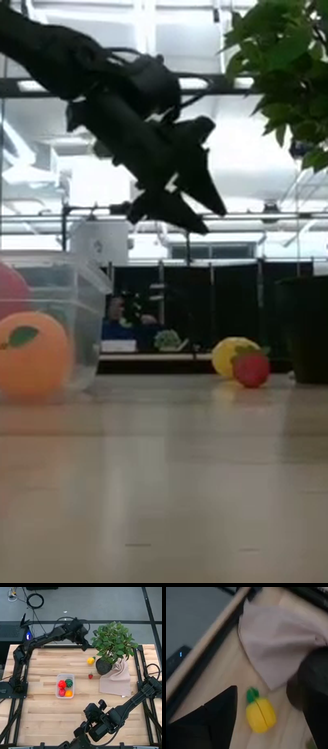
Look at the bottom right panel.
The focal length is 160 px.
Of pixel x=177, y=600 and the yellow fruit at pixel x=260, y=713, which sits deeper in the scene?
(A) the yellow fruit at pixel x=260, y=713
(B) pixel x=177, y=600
B
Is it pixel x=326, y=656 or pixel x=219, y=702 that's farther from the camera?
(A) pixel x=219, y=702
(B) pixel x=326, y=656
B
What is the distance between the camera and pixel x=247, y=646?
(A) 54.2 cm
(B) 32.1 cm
B
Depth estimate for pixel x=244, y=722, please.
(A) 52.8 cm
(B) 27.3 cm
B
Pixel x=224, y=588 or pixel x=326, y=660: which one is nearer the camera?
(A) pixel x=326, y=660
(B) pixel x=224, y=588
A
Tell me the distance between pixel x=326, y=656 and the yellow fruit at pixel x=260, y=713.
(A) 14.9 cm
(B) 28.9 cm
A
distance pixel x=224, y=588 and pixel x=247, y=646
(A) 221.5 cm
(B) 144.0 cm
B
